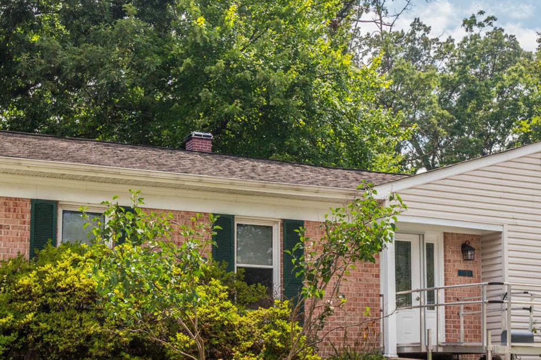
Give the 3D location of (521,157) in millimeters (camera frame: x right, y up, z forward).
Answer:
(4516, 412, 15787)

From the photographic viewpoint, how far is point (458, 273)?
51.4ft

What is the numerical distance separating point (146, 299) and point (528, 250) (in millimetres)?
9768

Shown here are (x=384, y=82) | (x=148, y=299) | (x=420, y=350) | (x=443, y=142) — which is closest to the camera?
(x=148, y=299)

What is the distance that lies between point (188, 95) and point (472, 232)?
37.1 feet

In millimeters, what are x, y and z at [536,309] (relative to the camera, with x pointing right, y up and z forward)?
(4677, -2279, 15294)

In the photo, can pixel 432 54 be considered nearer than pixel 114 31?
No

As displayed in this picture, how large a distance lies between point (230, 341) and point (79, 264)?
219cm

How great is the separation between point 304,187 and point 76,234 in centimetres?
357

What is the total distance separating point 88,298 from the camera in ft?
37.8

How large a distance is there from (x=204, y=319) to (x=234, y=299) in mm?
1255

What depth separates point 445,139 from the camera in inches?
1420

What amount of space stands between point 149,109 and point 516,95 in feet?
52.7

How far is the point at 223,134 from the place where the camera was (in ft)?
82.5

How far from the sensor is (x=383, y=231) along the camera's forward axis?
788 centimetres

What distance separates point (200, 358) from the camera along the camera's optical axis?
8.12m

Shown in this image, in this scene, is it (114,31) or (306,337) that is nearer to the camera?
(306,337)

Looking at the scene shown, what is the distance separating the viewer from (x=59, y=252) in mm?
11826

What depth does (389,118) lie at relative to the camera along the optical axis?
96.4 ft

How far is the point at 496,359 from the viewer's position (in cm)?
1375

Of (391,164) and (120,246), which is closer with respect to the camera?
(120,246)

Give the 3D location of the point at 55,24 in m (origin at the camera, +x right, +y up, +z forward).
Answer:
(-5.79, 4.18, 24.56)

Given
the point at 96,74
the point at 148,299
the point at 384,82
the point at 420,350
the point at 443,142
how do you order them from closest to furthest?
the point at 148,299 → the point at 420,350 → the point at 96,74 → the point at 384,82 → the point at 443,142
